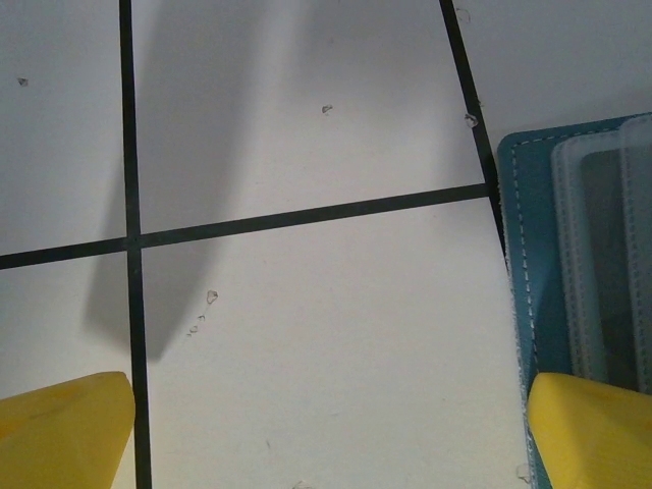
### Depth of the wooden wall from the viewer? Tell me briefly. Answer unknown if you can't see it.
unknown

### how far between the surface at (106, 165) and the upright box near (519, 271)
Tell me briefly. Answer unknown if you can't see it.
unknown

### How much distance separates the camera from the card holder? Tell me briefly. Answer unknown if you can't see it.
It's roughly 99 millimeters from the lens.

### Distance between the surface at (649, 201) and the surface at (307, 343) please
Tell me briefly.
About 91 millimeters.

